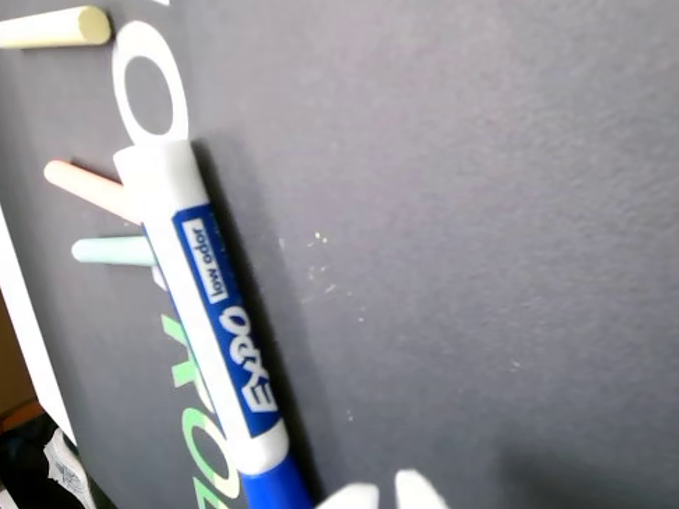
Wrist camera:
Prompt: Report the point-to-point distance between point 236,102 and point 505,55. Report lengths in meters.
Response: About 0.066 m.

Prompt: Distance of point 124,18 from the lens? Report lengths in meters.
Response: About 0.137 m.

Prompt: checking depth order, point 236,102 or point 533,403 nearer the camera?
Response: Point 533,403.

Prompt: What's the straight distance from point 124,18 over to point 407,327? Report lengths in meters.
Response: About 0.113 m.

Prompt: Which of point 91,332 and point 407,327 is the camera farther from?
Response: Point 91,332.

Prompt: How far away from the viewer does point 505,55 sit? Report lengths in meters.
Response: About 0.070 m.

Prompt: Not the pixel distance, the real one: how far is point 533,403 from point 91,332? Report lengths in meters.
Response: About 0.228 m.

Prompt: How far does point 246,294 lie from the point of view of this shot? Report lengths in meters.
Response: About 0.138 m.

